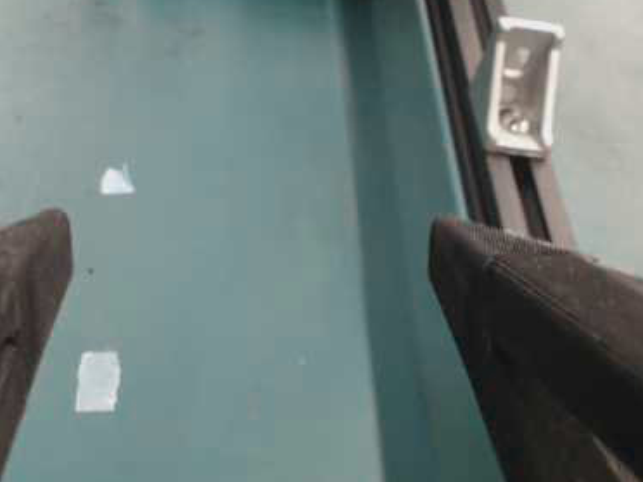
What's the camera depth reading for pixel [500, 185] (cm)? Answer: About 30 centimetres.
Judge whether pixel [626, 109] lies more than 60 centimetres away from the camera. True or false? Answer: False.
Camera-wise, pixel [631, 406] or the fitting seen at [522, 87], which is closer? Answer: Pixel [631, 406].
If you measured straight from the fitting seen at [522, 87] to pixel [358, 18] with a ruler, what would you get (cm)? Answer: About 11 centimetres.
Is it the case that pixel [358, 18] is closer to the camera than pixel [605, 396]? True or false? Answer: False.
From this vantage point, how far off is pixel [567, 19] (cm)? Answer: About 45 centimetres.
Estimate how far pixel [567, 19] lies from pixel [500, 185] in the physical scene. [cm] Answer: About 17 centimetres.
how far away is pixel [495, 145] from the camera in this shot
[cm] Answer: About 31 centimetres.
